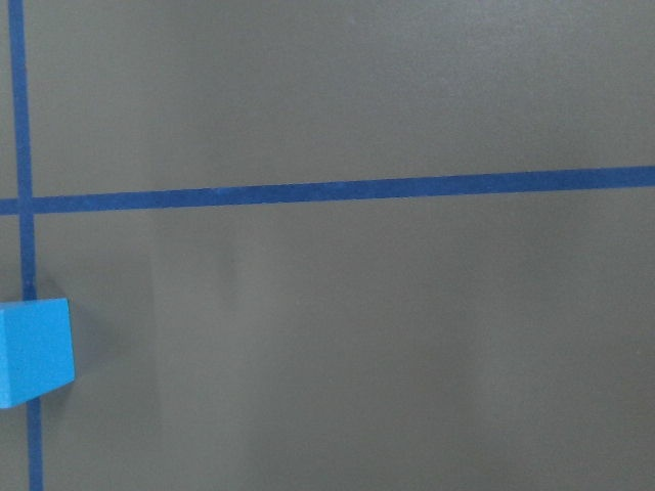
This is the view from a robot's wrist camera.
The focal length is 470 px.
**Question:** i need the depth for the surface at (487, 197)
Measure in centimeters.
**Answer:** Looks like 24.5 cm.

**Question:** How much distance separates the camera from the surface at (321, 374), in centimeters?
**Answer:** The surface at (321, 374) sits about 26.1 cm away.

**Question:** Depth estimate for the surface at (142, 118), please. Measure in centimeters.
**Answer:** Looks like 27.5 cm.

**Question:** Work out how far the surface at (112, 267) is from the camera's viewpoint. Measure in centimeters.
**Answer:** That's 28.0 cm.

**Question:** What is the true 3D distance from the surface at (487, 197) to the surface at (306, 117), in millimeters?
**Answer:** My estimate is 106 mm.

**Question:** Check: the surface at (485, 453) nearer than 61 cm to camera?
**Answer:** yes

